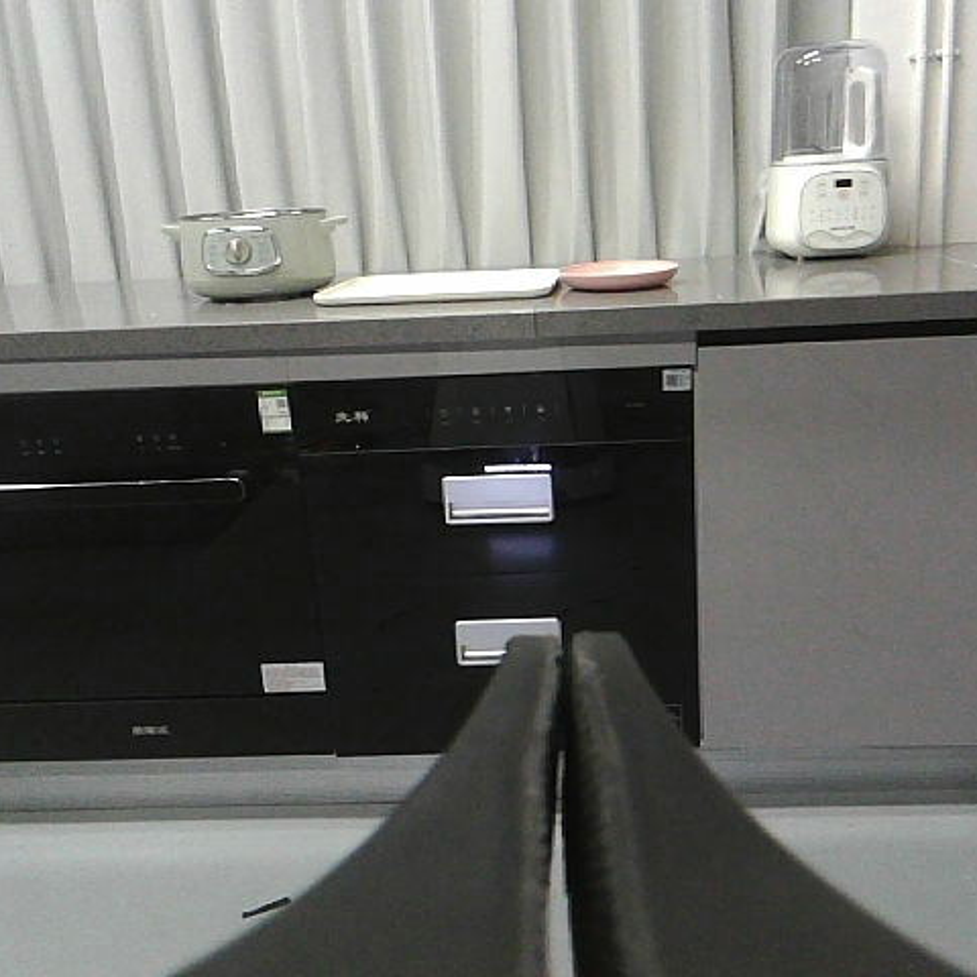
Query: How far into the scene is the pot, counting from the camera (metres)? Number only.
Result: 1.6
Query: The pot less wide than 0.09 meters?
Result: No
